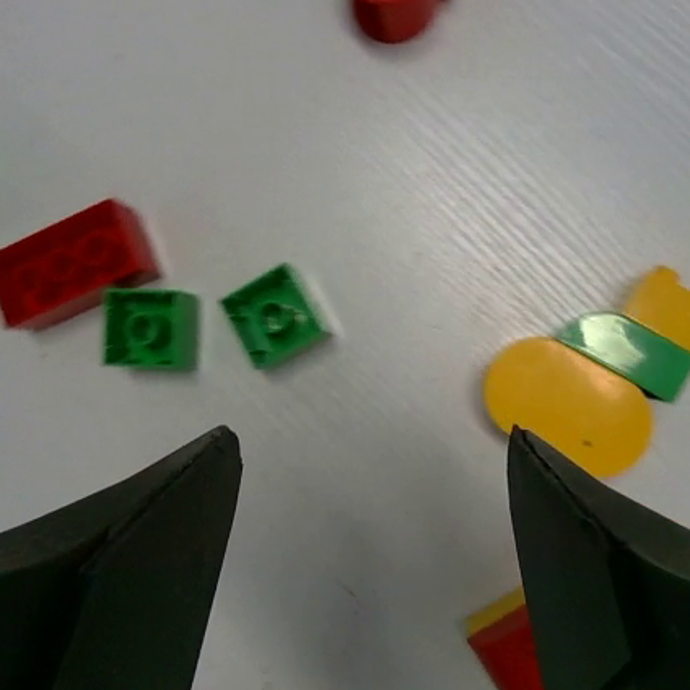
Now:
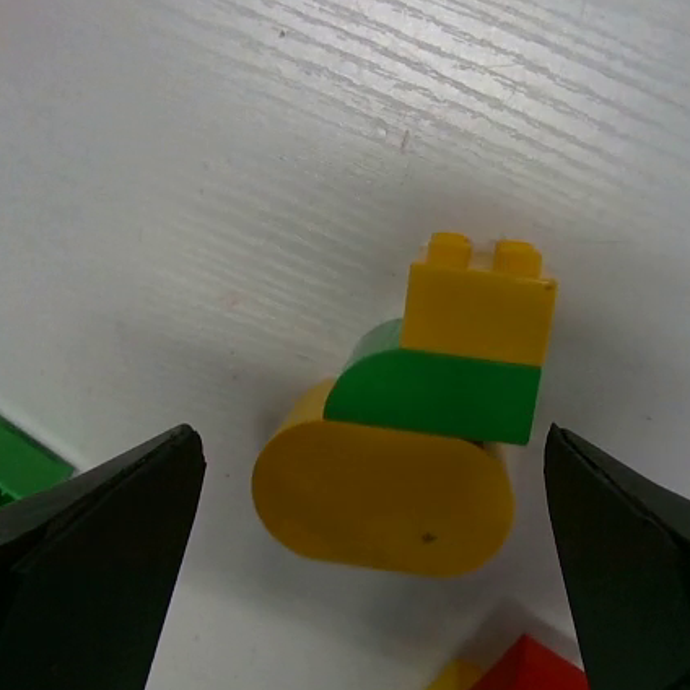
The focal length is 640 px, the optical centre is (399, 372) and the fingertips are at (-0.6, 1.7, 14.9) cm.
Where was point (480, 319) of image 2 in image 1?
[673, 315]
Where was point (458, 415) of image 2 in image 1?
[637, 367]
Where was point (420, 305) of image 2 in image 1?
[640, 294]
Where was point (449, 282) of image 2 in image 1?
[661, 287]
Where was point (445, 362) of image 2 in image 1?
[643, 332]
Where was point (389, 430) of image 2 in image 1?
[592, 361]
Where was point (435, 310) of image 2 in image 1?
[648, 299]
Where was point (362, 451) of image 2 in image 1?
[569, 369]
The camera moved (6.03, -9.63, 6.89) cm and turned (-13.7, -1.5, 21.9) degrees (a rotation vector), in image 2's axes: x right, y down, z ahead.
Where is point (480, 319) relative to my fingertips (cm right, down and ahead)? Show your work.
In image 1: (673, 315)
Lens distortion: small
With the camera's turn undone = (673, 315) rotated by (13.7, 1.5, -21.9) degrees = (638, 43)
Disparity in y = 43 − 319 = -276 px
Pixels from centre = 43 − 372 = -329 px
Depth = (focal length × move down − pixels from centre × move ahead) / disparity = (640 × (-9.63) − (-329) × 6.89) / (-276) = (-6163.2 − (-2266.81)) / (-276) = -3896.39 / (-276) = 14.1 cm
Right of the camera = (x − centre x) × depth / focal length = (480 − 399) × 14.1 / 640 = 1.8 cm
Down from the camera = (y − centre y) × depth / focal length = (319 − 372) × 14.1 / 640 = -1.2 cm
From the fingertips = (right, down, depth) − fingertips = (1.8, -1.2, 14.1) − (-0.6, 1.7, 14.9) = (2.4, -2.9, -0.8) cm
Would the fingertips close on that exact spot? no
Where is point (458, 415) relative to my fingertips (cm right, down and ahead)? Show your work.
In image 1: (637, 367)
Lens distortion: small
With the camera's turn undone = (637, 367) rotated by (13.7, 1.5, -21.9) degrees = (618, 115)
Disparity in y = 115 − 415 = -300 px
Pixels from centre = 115 − 372 = -257 px
Depth = (focal length × move down − pixels from centre × move ahead) / disparity = (640 × (-9.63) − (-257) × 6.89) / (-300) = (-6163.2 − (-1770.73)) / (-300) = -4392.47 / (-300) = 14.6 cm
Right of the camera = (x − centre x) × depth / focal length = (458 − 399) × 14.6 / 640 = 1.3 cm
Down from the camera = (y − centre y) × depth / focal length = (415 − 372) × 14.6 / 640 = 1.0 cm
From the fingertips = (right, down, depth) − fingertips = (1.3, 1.0, 14.6) − (-0.6, 1.7, 14.9) = (1.9, -0.7, -0.3) cm
Would the fingertips close on that exact spot? yes
